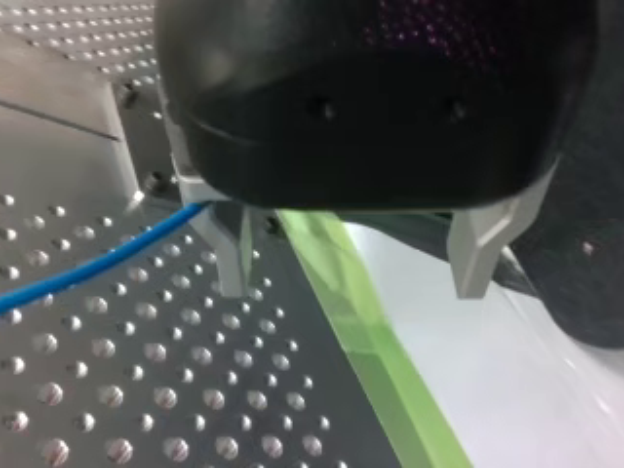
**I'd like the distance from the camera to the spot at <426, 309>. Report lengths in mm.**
378

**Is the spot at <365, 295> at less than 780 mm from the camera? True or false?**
true

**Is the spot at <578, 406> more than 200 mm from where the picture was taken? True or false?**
true

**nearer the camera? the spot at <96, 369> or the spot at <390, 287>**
spot at <96, 369>

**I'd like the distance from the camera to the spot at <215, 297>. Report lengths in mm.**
266

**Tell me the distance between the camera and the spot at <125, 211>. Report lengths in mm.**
275

